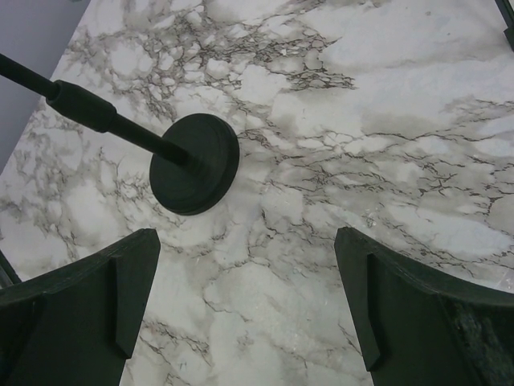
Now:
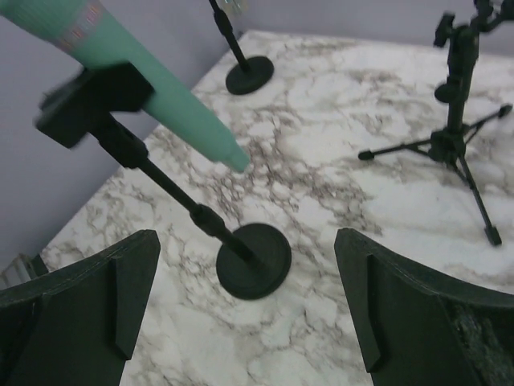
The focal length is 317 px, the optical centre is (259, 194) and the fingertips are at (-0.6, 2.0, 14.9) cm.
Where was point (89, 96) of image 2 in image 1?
out of view
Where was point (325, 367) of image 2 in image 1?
[296, 276]
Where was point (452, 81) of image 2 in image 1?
out of view
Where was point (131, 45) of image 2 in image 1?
out of view
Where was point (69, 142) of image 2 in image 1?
out of view
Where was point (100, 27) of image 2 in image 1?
out of view
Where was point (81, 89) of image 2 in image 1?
out of view
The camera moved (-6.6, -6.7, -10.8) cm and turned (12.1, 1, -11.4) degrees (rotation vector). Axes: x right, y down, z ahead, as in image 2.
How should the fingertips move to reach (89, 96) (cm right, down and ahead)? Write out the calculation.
Same point in image 1: out of view, so can't triangulate
Depth by eye: about 20.1 cm
Right of the camera = (x - centre x) * depth / focal length = (89 - 259) * 20.1 / 317 = -10.8 cm
Down from the camera = (y - centre y) * depth / focal length = (96 - 194) * 20.1 / 317 = -6.2 cm
Offset = (right, down, depth) - fingertips = (-10.8, -6.2, 20.1) - (-0.6, 2.0, 14.9) = (-10.2, -8.2, 5.2) cm
Would closing now pinch that exact spot? no
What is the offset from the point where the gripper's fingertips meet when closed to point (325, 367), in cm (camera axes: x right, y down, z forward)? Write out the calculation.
Same point in image 1: (296, 276)
Lens distortion: small
Without the rotation = (296, 276) rotated by (-12.1, -1, 11.4) degrees = (268, 358)
Disparity in x = 268 - 325 = -57 px
Pixels from centre = 268 - 259 = 9 px
Depth = (focal length * move right - pixels from centre * move ahead) / disparity = (317 * (-6.6) - 9 * (-10.8)) / (-57) = (-2092.2 - (-97.2)) / (-57) = -1995 / (-57) = 35.0 cm
Right of the camera: about 7.4 cm
Down from the camera: about 19.3 cm
Offset = (right, down, depth) - fingertips = (7.4, 19.3, 35.0) - (-0.6, 2.0, 14.9) = (8.0, 17.3, 20.1) cm
Would closing now pinch that exact spot? no
